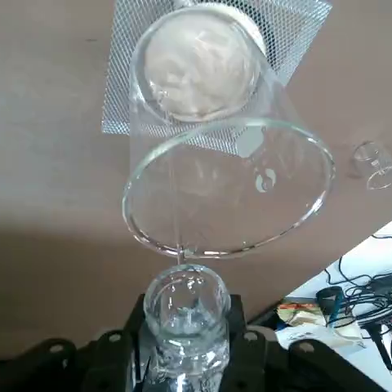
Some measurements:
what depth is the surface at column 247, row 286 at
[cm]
82.9 centimeters

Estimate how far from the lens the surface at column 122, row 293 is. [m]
0.761 meters

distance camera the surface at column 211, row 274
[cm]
14.2 centimeters

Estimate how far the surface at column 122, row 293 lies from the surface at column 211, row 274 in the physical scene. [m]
0.674 meters

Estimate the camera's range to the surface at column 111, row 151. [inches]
16.9 inches

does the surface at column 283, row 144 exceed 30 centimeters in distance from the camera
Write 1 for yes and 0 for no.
0

